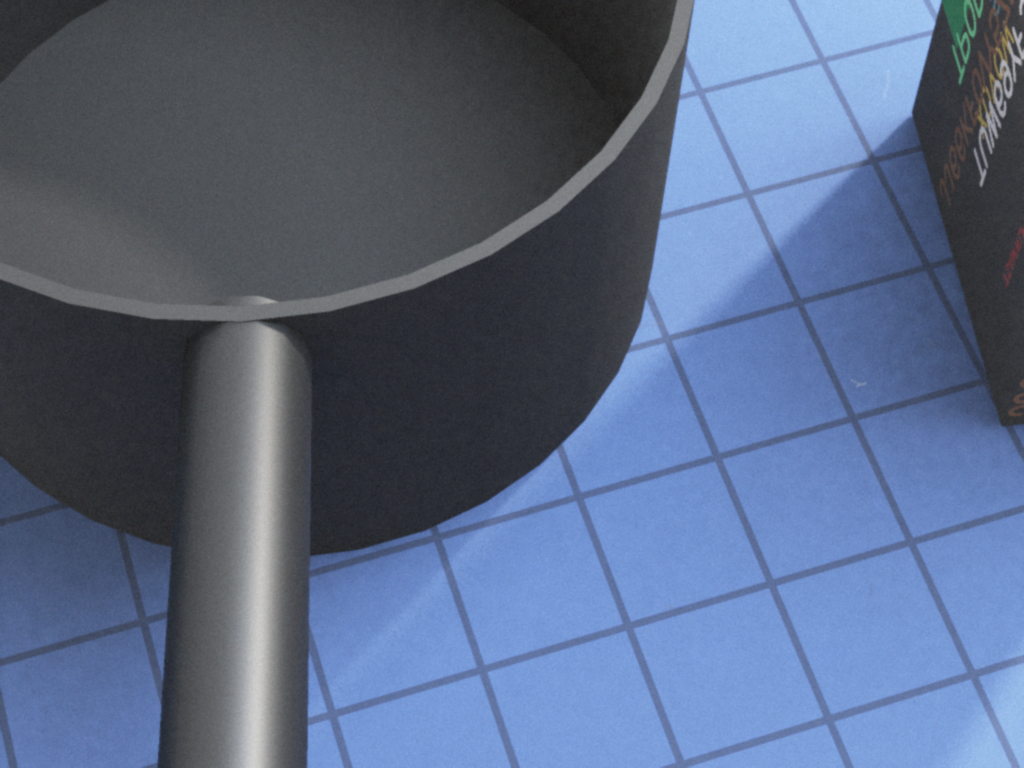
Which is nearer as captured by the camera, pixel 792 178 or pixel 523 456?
pixel 523 456

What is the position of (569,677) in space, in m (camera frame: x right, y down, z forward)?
(0.012, 0.059, 0.427)

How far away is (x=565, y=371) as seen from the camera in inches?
16.77

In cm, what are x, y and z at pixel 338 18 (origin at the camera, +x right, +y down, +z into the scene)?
(-4.1, -8.7, 50.9)

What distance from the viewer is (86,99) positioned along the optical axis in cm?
49.6

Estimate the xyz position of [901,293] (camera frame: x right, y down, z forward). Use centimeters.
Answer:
(8.7, -2.0, 47.4)

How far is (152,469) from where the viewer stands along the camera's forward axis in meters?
0.410

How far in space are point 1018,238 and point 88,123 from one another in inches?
8.33

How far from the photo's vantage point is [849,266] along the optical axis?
478 mm

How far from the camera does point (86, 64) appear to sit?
0.501 m

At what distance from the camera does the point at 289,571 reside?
328mm

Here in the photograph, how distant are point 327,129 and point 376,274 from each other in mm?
42

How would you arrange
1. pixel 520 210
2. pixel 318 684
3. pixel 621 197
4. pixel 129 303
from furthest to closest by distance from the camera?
pixel 520 210 → pixel 318 684 → pixel 621 197 → pixel 129 303

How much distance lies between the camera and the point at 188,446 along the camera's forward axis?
1.130ft

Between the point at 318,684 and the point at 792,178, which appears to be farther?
the point at 792,178

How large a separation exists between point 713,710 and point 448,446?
75mm

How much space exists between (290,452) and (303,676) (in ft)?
0.133

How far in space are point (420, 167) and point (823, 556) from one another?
12.9cm

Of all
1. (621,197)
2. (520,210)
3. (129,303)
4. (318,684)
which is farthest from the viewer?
(520,210)

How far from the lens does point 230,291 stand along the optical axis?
469 mm

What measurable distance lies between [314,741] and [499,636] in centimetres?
4.3

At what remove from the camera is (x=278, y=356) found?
1.163 feet
